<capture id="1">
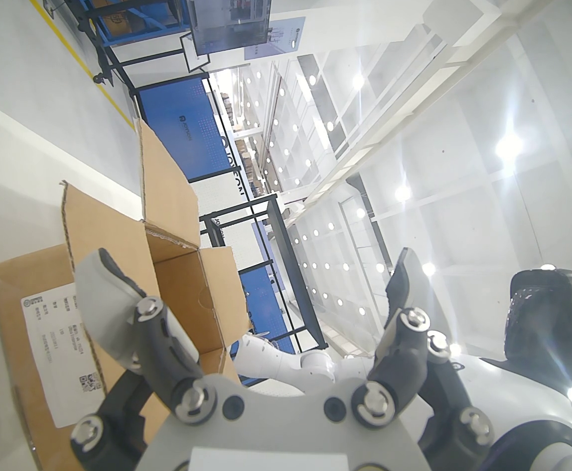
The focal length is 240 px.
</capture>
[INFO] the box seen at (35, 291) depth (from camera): 0.2 m
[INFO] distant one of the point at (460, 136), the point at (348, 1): the point at (460, 136)
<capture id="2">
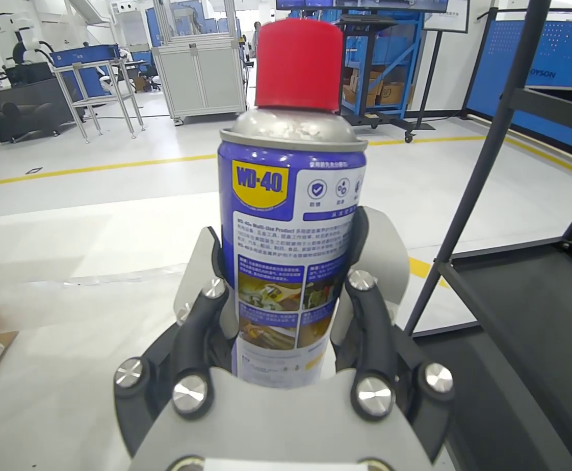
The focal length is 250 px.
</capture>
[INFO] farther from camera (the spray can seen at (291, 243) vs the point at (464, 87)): the point at (464, 87)
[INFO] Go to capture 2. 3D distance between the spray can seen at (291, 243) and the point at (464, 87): 3.6 m
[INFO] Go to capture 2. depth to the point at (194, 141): 2.5 m
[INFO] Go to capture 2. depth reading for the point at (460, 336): 0.7 m
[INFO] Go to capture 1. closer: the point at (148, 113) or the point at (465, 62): the point at (148, 113)
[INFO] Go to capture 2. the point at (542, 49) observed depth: 1.6 m
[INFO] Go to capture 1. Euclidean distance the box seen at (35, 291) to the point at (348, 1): 4.2 m
